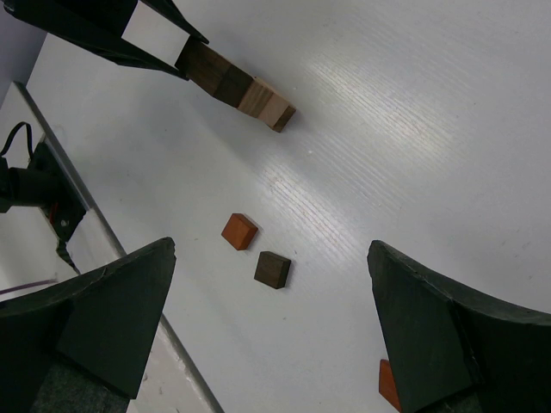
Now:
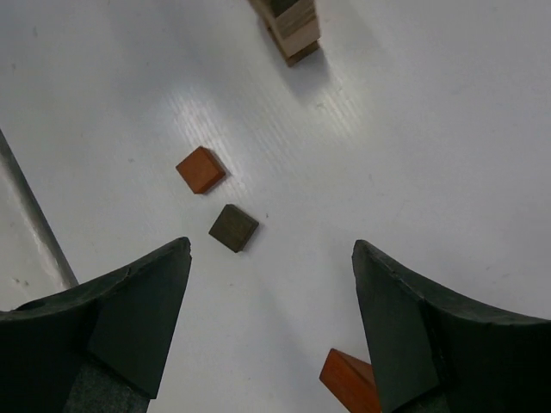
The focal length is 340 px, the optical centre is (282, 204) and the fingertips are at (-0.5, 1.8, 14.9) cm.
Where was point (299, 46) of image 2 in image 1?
[275, 117]
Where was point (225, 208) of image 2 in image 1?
[261, 255]
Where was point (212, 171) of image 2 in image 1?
[245, 229]
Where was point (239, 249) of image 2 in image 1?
[280, 286]
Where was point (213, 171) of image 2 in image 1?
[245, 229]
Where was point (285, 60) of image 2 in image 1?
[272, 129]
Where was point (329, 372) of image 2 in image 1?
[383, 382]
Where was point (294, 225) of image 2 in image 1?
[317, 255]
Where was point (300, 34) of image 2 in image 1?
[270, 109]
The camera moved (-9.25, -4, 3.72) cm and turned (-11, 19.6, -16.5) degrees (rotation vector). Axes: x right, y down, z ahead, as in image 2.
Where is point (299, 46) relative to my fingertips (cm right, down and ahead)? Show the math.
In image 1: (275, 117)
Lens distortion: small
With the camera's turn undone = (275, 117) rotated by (11, -19.6, 16.5) degrees = (189, 20)
Disparity in x = 189 - 299 = -110 px
Pixels from centre = 189 - 282 = -93 px
Depth = (focal length × move right - pixels from centre × move ahead) / disparity = (340 × (-9.25) - (-93) × 3.72) / (-110) = (-3145 - (-345.96)) / (-110) = -2799.04 / (-110) = 25.4 cm
Right of the camera = (x - centre x) × depth / focal length = (299 - 282) × 25.4 / 340 = 1.3 cm
Down from the camera = (y - centre y) × depth / focal length = (46 - 204) × 25.4 / 340 = -11.8 cm
Offset = (right, down, depth) - fingertips = (1.3, -11.8, 25.4) - (-0.5, 1.8, 14.9) = (1.8, -13.6, 10.5) cm
Between the fingers? no
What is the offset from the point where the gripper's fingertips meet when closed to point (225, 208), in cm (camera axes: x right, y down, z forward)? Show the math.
In image 1: (261, 255)
Lens distortion: small
With the camera's turn undone = (261, 255) rotated by (11, -19.6, 16.5) degrees = (133, 165)
Disparity in x = 133 - 225 = -92 px
Pixels from centre = 133 - 282 = -149 px
Depth = (focal length × move right - pixels from centre × move ahead) / disparity = (340 × (-9.25) - (-149) × 3.72) / (-92) = (-3145 - (-554.28)) / (-92) = -2590.72 / (-92) = 28.2 cm
Right of the camera = (x - centre x) × depth / focal length = (225 - 282) × 28.2 / 340 = -4.7 cm
Down from the camera = (y - centre y) × depth / focal length = (208 - 204) × 28.2 / 340 = 0.3 cm
Offset = (right, down, depth) - fingertips = (-4.7, 0.3, 28.2) - (-0.5, 1.8, 14.9) = (-4.2, -1.5, 13.3) cm
Between the fingers? no
